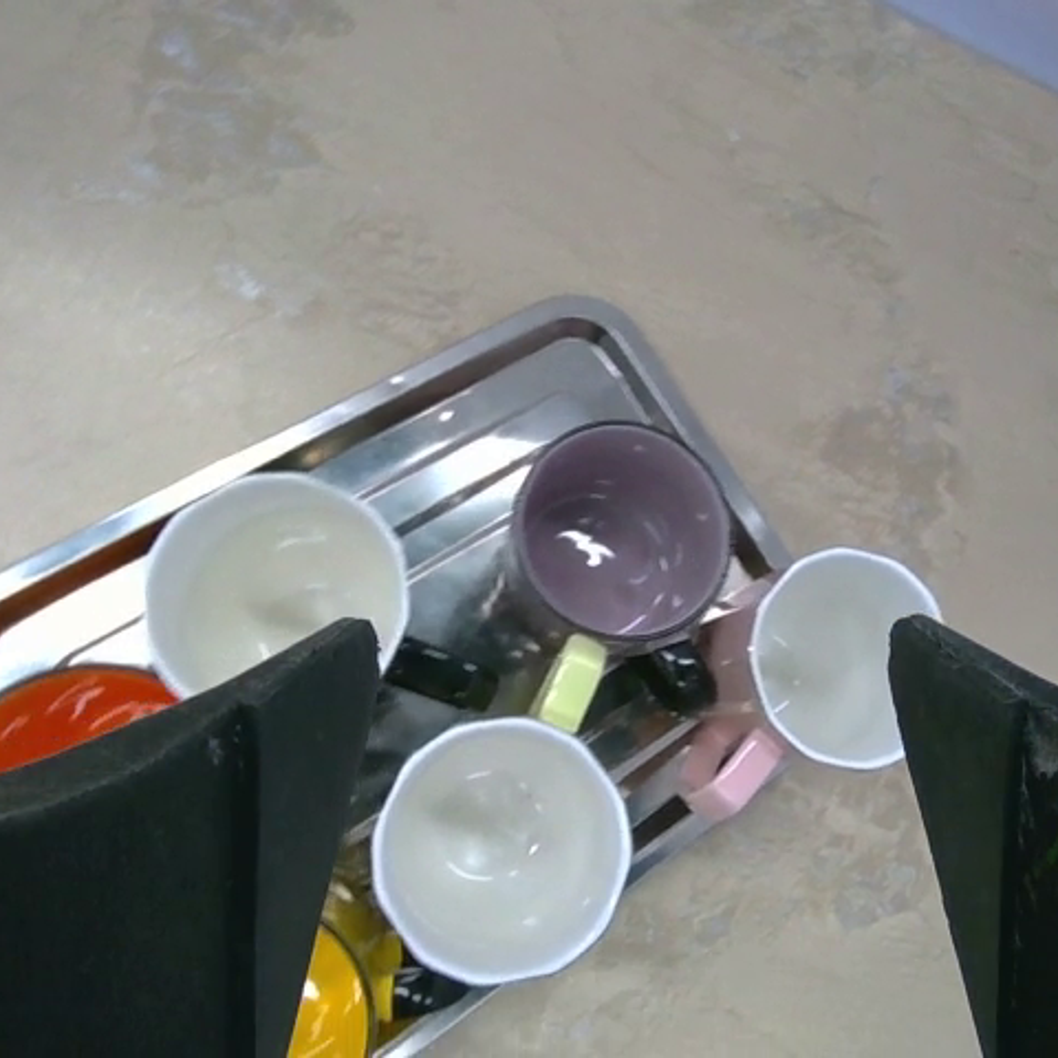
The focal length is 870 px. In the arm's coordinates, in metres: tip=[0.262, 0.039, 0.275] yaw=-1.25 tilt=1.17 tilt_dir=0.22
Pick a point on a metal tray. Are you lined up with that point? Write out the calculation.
Metal tray: pixel (439, 441)
Where the gripper would land if lowered vertically: (534, 704)
Offset right in the image: about -0.039 m
Offset up in the image: about 0.132 m
Image right, in the arm's axes = (cos(yaw), sin(yaw)) = (cos(-1.25), sin(-1.25)) = (0.315, -0.949)
Image up, in the arm's axes = (-sin(yaw), cos(yaw)) = (0.949, 0.315)
Move = offset right * image right + offset up * image up = -0.039 * (0.315, -0.949) + 0.132 * (0.949, 0.315) = (0.113, 0.079) m
Goal = tip + move = (0.262, 0.039) + (0.113, 0.079) = (0.375, 0.118) m
Distance to move = sqrt(0.113^2 + 0.079^2) = 0.138 m
Lined up (within 0.02 m)? 0.138 >= 0.02, so no
